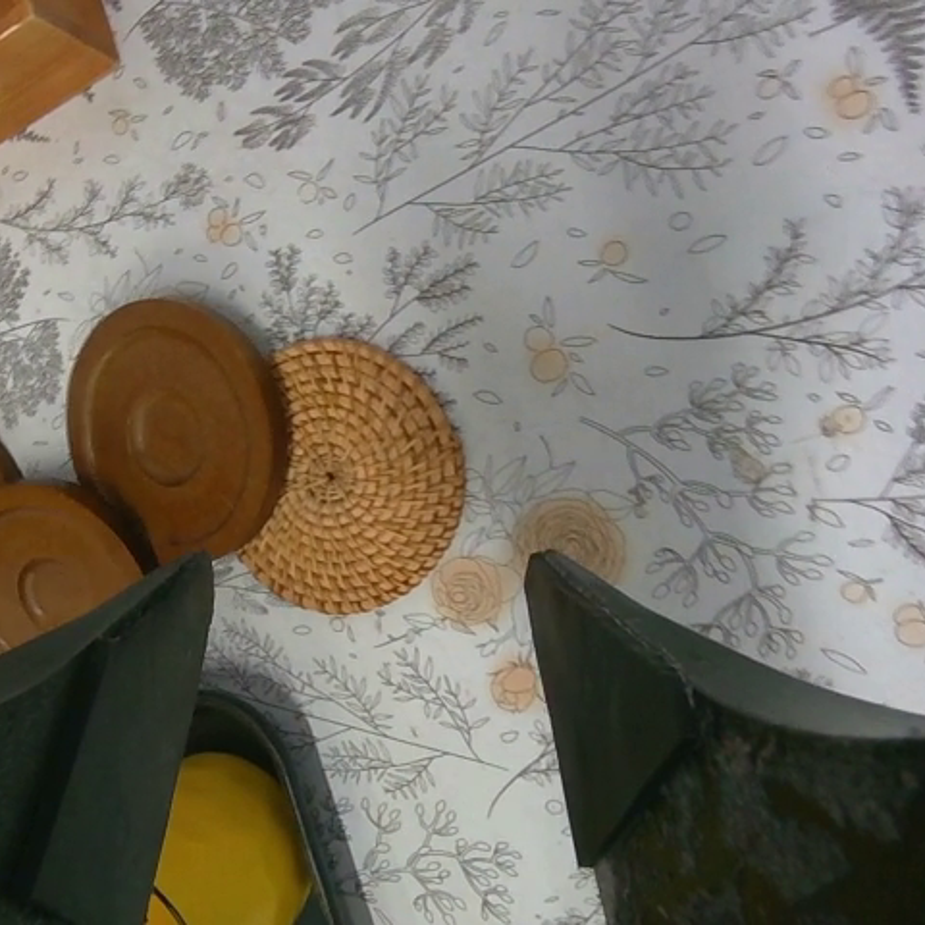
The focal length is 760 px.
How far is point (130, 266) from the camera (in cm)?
32.2
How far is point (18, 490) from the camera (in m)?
0.32
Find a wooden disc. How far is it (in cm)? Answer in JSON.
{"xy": [176, 415], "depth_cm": 30.7}
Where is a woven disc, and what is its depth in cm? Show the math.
Pixel: (363, 521)
Opposite edges: (339, 612), (381, 351)
Span in the image = √((381 - 339)² + (612 - 351)²) = 264 px
Real span ≈ 10.3 cm
Distance from the camera = focal length × real span / span in the image = 760 × 10.3 / 264 = 29.7 cm
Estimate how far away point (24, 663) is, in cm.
8.8
